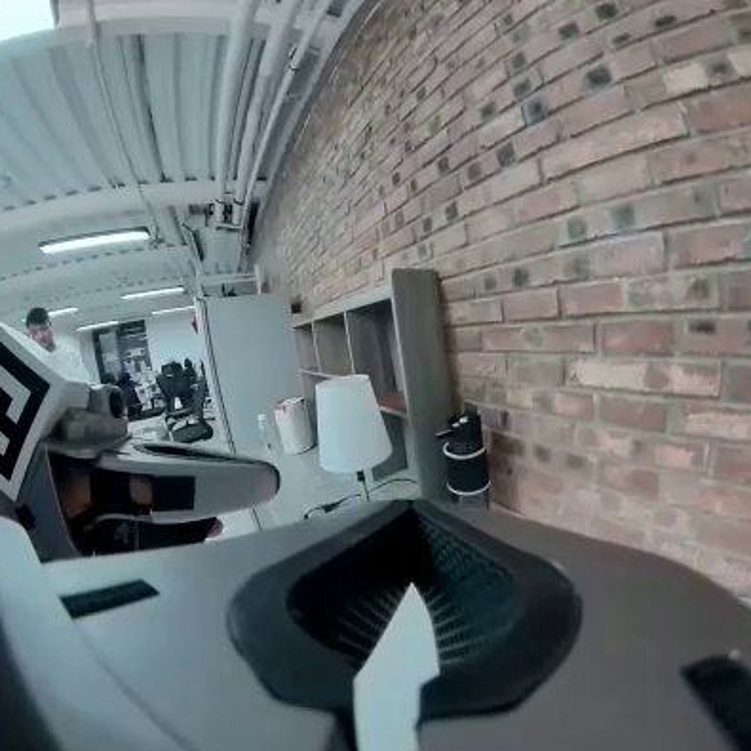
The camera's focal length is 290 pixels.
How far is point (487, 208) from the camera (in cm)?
51.4
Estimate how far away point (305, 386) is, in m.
1.358
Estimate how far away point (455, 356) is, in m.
0.673
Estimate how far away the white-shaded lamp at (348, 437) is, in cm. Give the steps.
Physical size ≈ 13.4 cm
Opposite edges: (320, 440), (386, 435)
Size in the image = √((386 − 320)² + (440 − 435)²) = 66 px
Depth = focal length × physical size ÷ size in the image = 290 × 13.4 ÷ 66 = 58.9 cm
